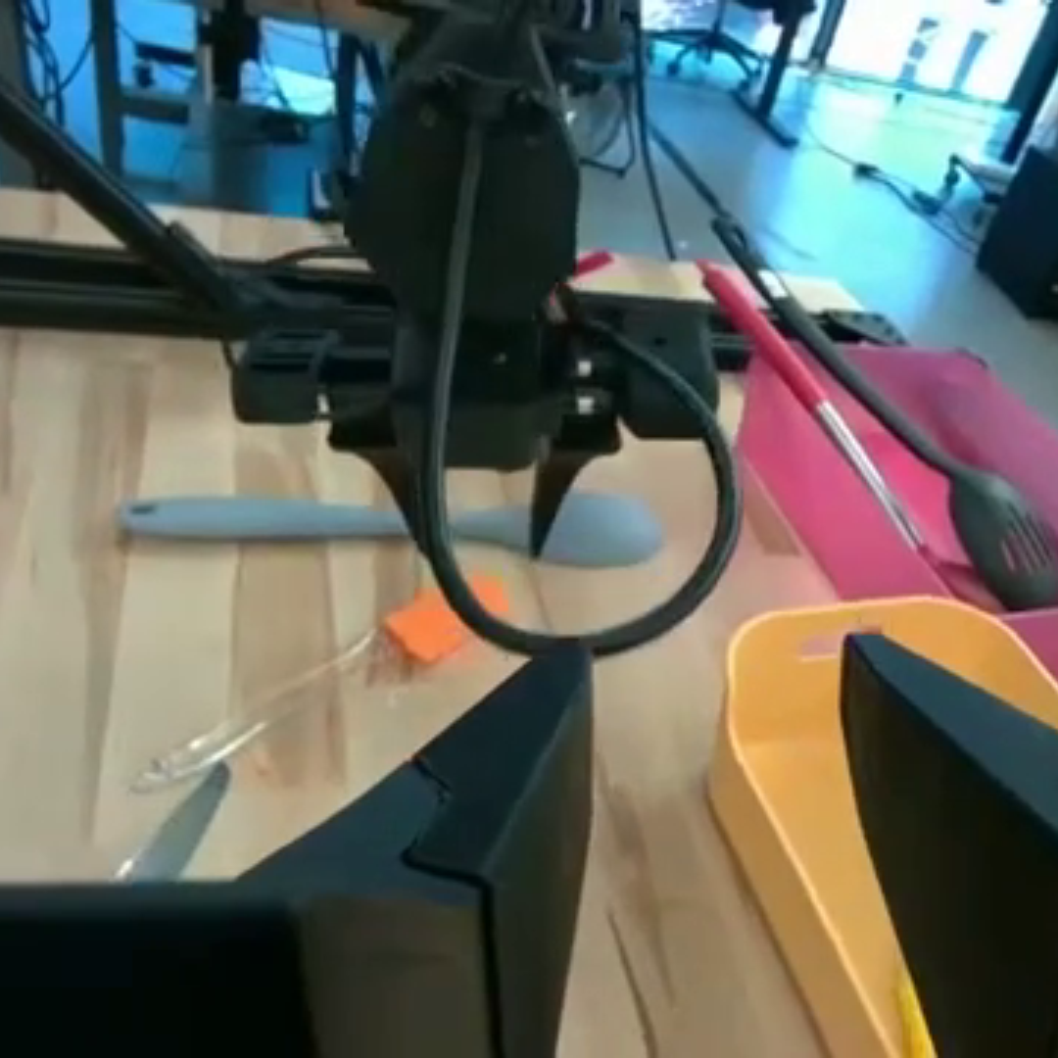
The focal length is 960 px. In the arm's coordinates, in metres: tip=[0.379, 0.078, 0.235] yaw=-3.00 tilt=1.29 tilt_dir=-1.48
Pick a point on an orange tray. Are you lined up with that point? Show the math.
Orange tray: pixel (803, 780)
Going straight down, the gripper lands: below the image
Gap right in the image ~ 0.109 m
Gap up in the image ~ 0.193 m
Image right, in the arm's axes = (cos(yaw), sin(yaw)) = (cos(-3.00), sin(-3.00)) = (-0.990, -0.141)
Image up, in the arm's axes = (-sin(yaw), cos(yaw)) = (0.141, -0.990)
Move = gap right * image right + gap up * image up = 0.109 * (-0.990, -0.141) + 0.193 * (0.141, -0.990) = (-0.081, -0.206) m
Target = tip + move = (0.379, 0.078) + (-0.081, -0.206) = (0.298, -0.128) m
Distance to move = sqrt((-0.081)**2 + (-0.206)**2) = 0.221 m
Lined up (within 0.02 m)? 0.221 >= 0.02, so no
